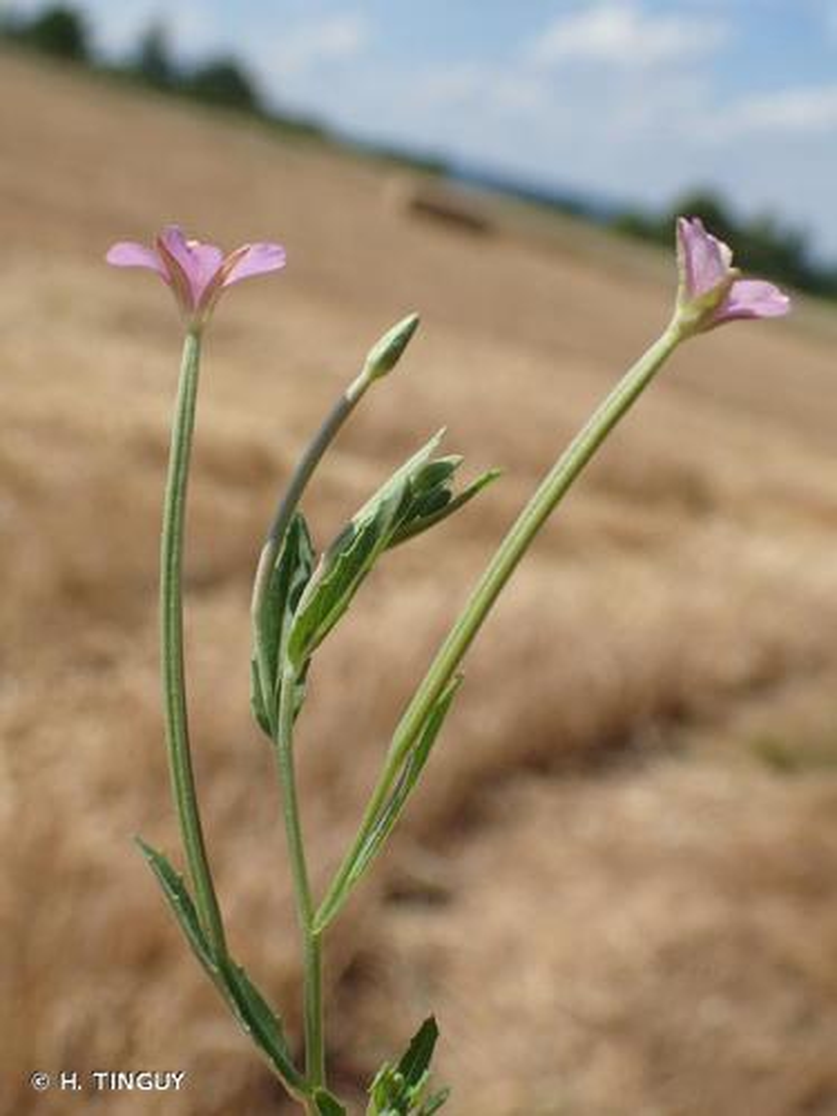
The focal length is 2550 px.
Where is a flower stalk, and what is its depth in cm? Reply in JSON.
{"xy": [175, 648], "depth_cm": 14.4}
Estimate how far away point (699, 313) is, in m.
0.148
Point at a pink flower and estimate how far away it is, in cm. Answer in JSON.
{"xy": [197, 266], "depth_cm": 15.8}
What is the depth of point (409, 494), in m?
0.156
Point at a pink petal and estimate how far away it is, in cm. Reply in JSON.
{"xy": [701, 257], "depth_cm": 14.9}
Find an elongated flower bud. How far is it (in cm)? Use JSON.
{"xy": [389, 349], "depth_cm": 15.6}
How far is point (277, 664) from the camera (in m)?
0.160
